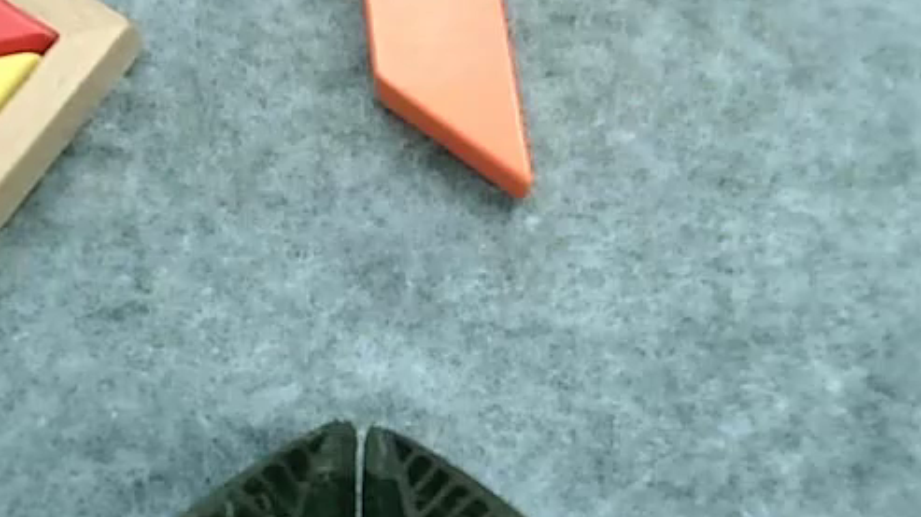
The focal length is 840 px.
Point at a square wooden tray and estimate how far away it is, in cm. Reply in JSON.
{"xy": [4, 161], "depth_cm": 15.0}
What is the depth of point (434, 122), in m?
0.152
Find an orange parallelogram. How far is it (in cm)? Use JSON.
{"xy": [445, 73], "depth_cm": 15.2}
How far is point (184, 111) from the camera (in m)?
0.161
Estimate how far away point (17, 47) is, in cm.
15.6
